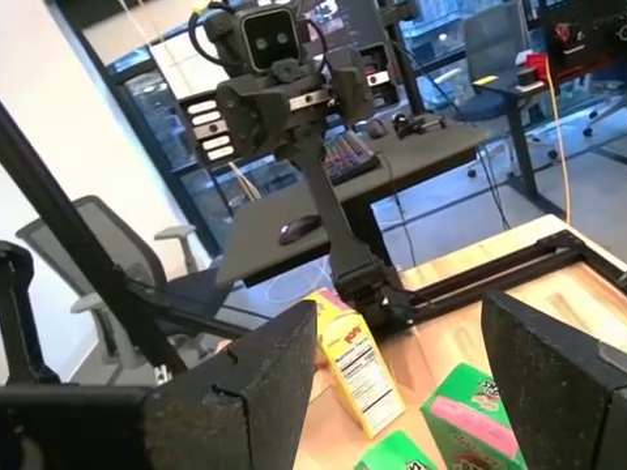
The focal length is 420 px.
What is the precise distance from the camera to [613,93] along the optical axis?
9.950ft

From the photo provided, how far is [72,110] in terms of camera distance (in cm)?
334.8

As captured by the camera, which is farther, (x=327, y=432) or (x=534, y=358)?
(x=327, y=432)

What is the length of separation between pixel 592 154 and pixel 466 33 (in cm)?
135.6

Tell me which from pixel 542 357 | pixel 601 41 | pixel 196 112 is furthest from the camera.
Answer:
pixel 601 41

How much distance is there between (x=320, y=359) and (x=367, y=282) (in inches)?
12.98

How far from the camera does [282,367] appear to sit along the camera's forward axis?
2.94 inches

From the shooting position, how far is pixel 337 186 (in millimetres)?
1159

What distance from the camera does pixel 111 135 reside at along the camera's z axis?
11.730 feet

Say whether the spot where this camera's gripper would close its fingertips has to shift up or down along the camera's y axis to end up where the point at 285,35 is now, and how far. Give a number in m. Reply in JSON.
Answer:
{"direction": "up", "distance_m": 0.185}

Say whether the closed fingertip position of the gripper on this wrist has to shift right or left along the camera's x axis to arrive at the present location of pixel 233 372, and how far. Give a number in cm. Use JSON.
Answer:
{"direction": "left", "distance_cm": 3.5}

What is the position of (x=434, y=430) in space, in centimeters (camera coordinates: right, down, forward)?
(7.0, 11.3, 23.7)

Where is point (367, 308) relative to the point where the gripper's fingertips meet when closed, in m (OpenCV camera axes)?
(0.070, 0.105, 0.598)

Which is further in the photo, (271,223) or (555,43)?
(555,43)

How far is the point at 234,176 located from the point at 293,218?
2555 millimetres

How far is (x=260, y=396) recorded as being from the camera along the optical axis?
0.065 metres

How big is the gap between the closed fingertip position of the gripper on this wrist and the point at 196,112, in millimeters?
275

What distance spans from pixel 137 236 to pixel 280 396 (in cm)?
238.9

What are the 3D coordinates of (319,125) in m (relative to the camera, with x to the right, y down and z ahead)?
(0.006, -0.096, 0.373)

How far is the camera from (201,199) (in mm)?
3928

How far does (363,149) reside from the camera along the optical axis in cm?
123.4

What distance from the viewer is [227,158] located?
0.345 m

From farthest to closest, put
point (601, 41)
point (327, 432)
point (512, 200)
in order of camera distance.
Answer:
point (512, 200)
point (601, 41)
point (327, 432)

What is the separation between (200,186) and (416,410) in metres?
3.711

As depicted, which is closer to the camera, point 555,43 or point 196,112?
point 196,112

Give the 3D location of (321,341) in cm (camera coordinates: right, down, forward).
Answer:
(0.8, 8.5, 33.7)

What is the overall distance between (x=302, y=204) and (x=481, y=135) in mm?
598
